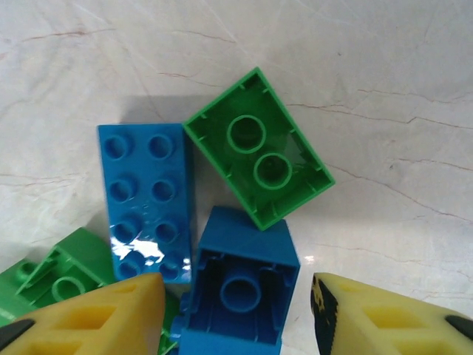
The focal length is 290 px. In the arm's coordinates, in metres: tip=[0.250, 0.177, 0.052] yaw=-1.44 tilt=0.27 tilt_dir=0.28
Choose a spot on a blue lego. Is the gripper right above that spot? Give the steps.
Blue lego: pixel (146, 158)
Spot straight below the gripper: (238, 278)
Offset right in the image ~ -0.033 m
Offset up in the image ~ 0.040 m
Image right, in the arm's axes = (cos(yaw), sin(yaw)) = (cos(-1.44), sin(-1.44)) = (0.130, -0.991)
Image up, in the arm's axes = (-sin(yaw), cos(yaw)) = (0.991, 0.130)
Move = offset right * image right + offset up * image up = -0.033 * (0.130, -0.991) + 0.040 * (0.991, 0.130) = (0.035, 0.038) m
New position = tip + move = (0.250, 0.177) + (0.035, 0.038) = (0.285, 0.215) m
Distance to move = sqrt(0.035**2 + 0.038**2) = 0.052 m
Lined up (within 0.02 m)? 0.052 >= 0.02, so no
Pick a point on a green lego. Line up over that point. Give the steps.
Green lego: pixel (245, 132)
Spot straight below the gripper: (238, 278)
Offset right in the image ~ 0.002 m
Offset up in the image ~ 0.048 m
Image right, in the arm's axes = (cos(yaw), sin(yaw)) = (cos(-1.44), sin(-1.44)) = (0.130, -0.991)
Image up, in the arm's axes = (-sin(yaw), cos(yaw)) = (0.991, 0.130)
Move = offset right * image right + offset up * image up = 0.002 * (0.130, -0.991) + 0.048 * (0.991, 0.130) = (0.048, 0.004) m
New position = tip + move = (0.250, 0.177) + (0.048, 0.004) = (0.298, 0.181) m
Distance to move = sqrt(0.048**2 + 0.004**2) = 0.048 m
Already lined up (within 0.02 m)? 0.048 >= 0.02, so no
